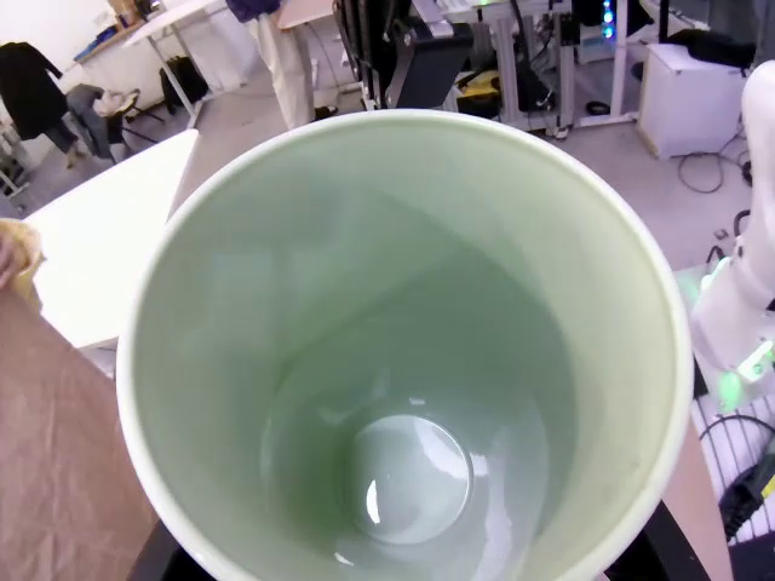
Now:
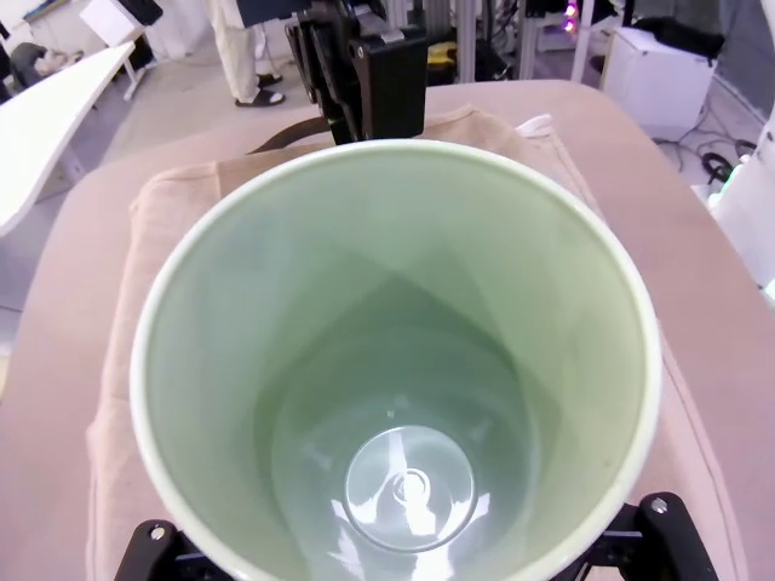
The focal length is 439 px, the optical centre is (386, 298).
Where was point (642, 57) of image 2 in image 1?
[676, 77]
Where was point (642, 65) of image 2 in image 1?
[676, 85]
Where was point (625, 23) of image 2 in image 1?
[661, 35]
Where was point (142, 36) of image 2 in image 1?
[194, 68]
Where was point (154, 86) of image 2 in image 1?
[213, 120]
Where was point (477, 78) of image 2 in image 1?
[521, 107]
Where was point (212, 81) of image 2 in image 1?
[269, 114]
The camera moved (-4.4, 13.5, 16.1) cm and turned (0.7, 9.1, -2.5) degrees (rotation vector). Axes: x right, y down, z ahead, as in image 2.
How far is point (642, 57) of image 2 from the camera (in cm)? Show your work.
In image 1: (676, 77)
Lens distortion: too large to triangulate
Depth: about 136.0 cm
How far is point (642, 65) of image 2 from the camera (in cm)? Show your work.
In image 1: (676, 85)
Lens distortion: too large to triangulate
Depth: about 139.5 cm
